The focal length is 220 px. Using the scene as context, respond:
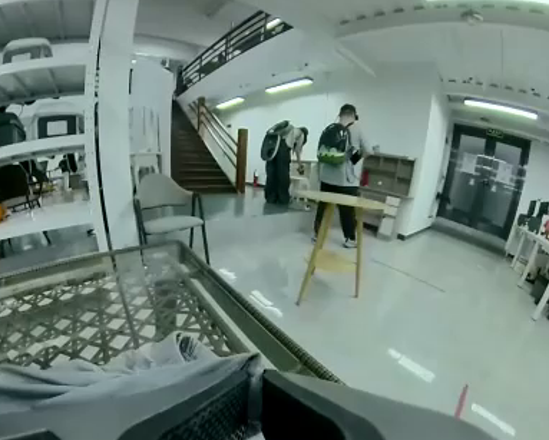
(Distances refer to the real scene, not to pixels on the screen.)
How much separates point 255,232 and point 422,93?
10.990ft

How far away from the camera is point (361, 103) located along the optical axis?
3.626 meters

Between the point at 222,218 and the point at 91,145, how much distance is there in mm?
1532

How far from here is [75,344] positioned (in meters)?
0.184

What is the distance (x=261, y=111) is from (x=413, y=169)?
12.176 feet

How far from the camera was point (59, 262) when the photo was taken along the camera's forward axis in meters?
0.350

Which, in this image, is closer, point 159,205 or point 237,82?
point 159,205

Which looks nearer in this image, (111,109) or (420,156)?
(111,109)

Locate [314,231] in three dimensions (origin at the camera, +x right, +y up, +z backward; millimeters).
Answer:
(539, -146, -2908)

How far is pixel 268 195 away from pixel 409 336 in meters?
2.793

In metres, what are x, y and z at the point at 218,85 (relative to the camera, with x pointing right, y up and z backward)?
(-1.343, 3.491, -5.195)

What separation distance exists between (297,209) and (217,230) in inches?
51.04

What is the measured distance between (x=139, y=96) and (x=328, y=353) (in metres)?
4.286

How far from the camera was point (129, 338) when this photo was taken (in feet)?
0.709

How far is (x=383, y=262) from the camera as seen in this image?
7.491 ft

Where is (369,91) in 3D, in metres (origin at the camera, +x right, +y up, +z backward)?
(1.627, 2.272, -3.502)

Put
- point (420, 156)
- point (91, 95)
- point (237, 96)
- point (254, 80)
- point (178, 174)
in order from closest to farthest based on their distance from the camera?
1. point (91, 95)
2. point (420, 156)
3. point (178, 174)
4. point (254, 80)
5. point (237, 96)

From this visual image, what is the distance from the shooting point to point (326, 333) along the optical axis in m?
1.121

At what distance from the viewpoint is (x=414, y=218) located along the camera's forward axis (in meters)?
3.455

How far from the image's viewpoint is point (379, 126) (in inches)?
135.79

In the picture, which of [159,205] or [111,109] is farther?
[159,205]

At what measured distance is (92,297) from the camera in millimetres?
282

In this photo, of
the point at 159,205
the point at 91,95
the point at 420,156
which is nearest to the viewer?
the point at 91,95
